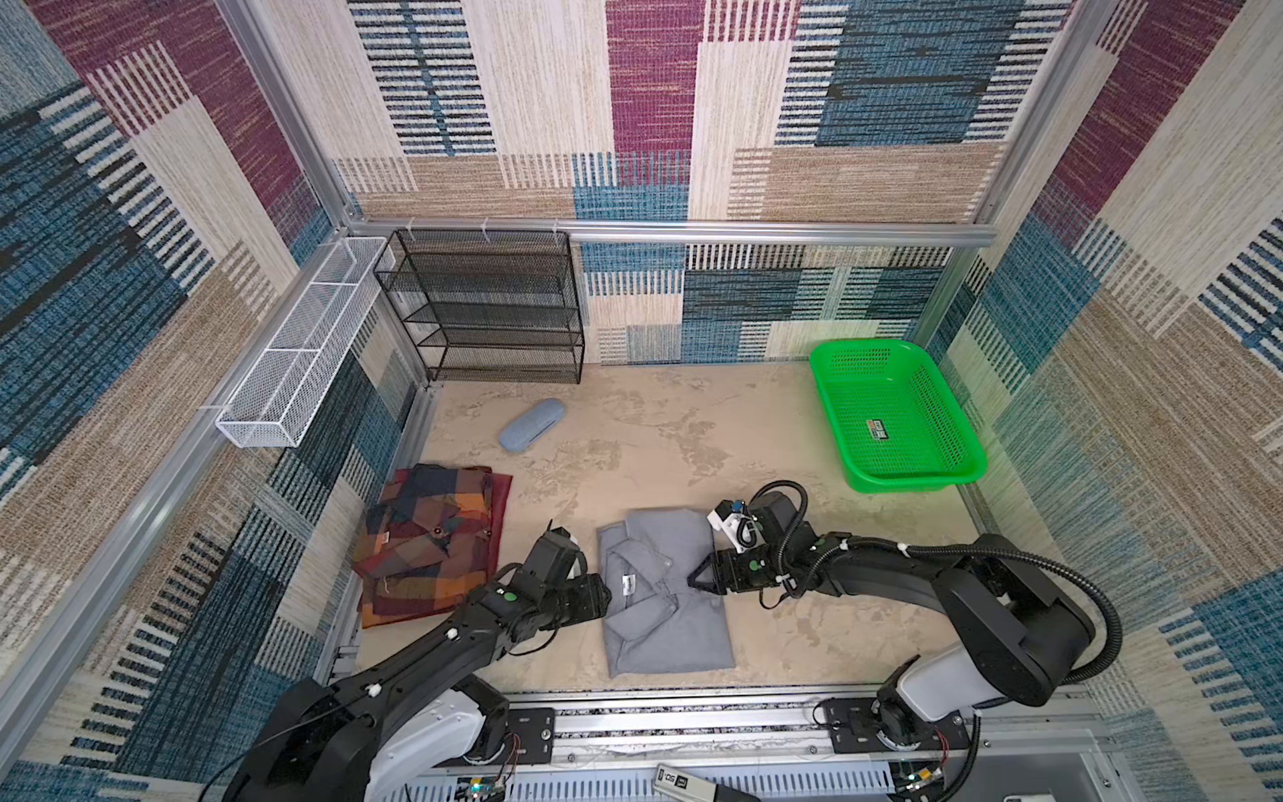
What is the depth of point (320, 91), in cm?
79.1
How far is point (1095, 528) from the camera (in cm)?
76.0
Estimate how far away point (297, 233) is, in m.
0.839
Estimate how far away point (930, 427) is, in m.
1.077
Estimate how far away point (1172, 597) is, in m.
0.651
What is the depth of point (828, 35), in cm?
74.4
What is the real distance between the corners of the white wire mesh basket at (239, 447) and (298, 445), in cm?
7.3
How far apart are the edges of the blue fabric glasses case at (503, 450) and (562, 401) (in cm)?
17.6
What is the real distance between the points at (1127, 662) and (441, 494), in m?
1.103
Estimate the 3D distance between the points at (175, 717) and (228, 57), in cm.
86.1
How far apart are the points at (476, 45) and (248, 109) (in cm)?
34.3
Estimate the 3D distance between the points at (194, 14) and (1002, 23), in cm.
110.9
